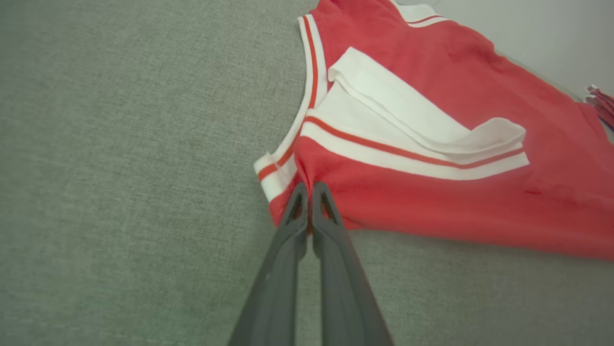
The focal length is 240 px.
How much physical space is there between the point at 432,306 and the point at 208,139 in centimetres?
15.3

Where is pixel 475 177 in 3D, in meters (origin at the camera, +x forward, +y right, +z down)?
(0.157, 0.116, -0.004)

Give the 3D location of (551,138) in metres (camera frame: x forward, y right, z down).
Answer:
(0.210, 0.234, -0.043)

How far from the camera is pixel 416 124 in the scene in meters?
0.16

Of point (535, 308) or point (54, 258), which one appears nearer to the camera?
point (54, 258)

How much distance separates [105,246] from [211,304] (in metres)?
0.05

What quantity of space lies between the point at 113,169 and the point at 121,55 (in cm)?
7.3

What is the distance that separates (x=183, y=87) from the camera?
131 millimetres

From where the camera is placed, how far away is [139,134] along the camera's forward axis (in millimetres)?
114

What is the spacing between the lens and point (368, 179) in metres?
0.13

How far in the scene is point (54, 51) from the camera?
0.12 metres

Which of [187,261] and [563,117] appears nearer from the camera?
[187,261]

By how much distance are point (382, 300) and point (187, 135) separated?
0.13 meters

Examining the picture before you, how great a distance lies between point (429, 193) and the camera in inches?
5.75

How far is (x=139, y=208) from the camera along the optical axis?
4.08 inches

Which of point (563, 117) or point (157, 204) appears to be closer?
point (157, 204)

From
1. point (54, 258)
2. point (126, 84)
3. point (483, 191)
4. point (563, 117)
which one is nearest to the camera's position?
point (54, 258)

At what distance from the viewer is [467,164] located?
160mm

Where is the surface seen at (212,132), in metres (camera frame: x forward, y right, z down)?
(0.126, -0.052, -0.028)

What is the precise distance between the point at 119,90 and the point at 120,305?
0.351ft

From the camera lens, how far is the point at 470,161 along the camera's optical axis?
161 millimetres

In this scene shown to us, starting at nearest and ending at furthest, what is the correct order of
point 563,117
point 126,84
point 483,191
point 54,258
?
point 54,258
point 126,84
point 483,191
point 563,117

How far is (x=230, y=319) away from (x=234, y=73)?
0.14 metres
